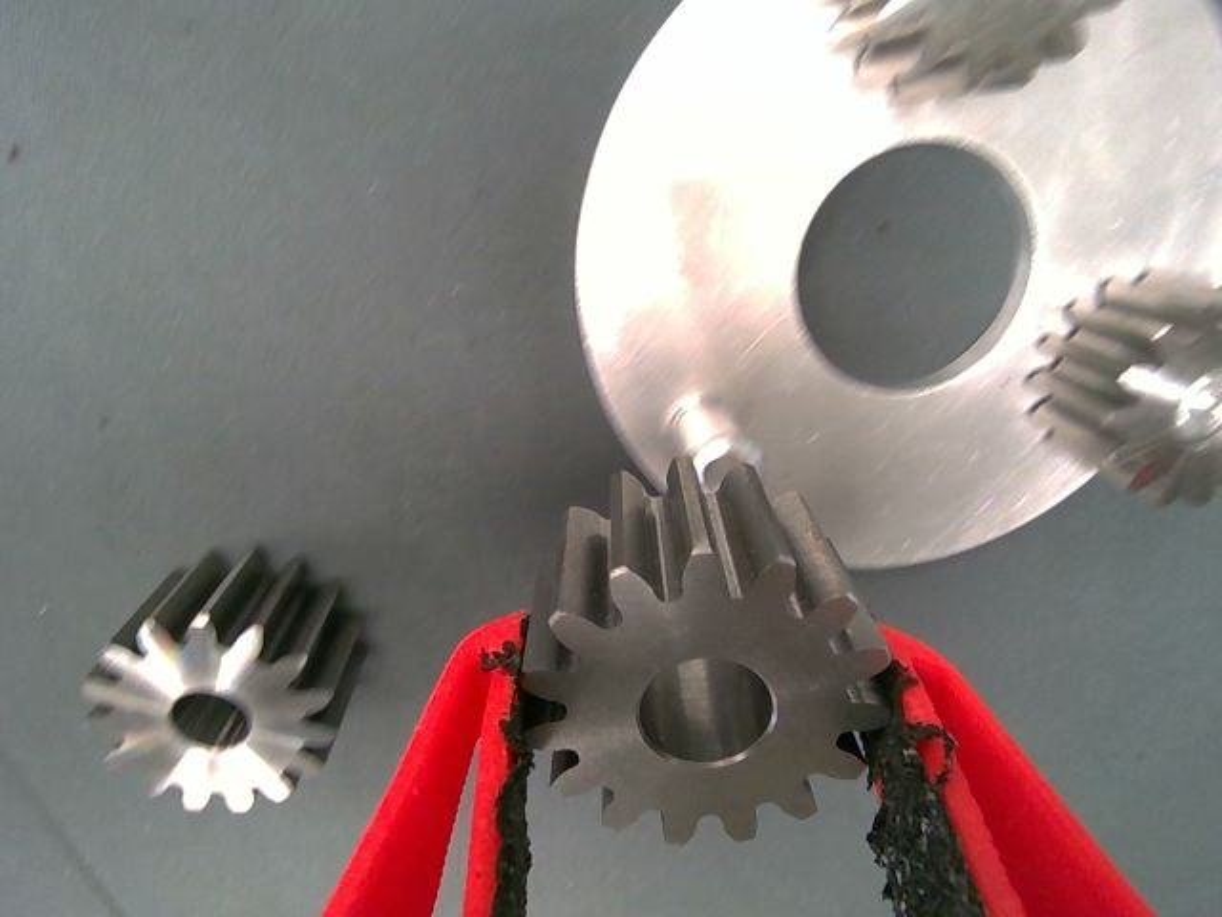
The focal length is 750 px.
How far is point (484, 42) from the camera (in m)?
0.137
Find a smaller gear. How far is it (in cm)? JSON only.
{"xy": [218, 692], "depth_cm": 15.2}
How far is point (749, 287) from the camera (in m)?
0.151
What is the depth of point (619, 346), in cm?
15.4
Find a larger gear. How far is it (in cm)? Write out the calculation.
Position in the image: (707, 650)
Opposite edges: (527, 651), (886, 651)
Size in the image = 886 - 527 = 359 px
Physical size ≈ 3.9 cm
Distance from the camera = focal length * physical size / size in the image = 750 * 3.9 / 359 = 8.1 cm
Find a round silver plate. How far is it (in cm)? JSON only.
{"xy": [745, 119], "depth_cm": 13.9}
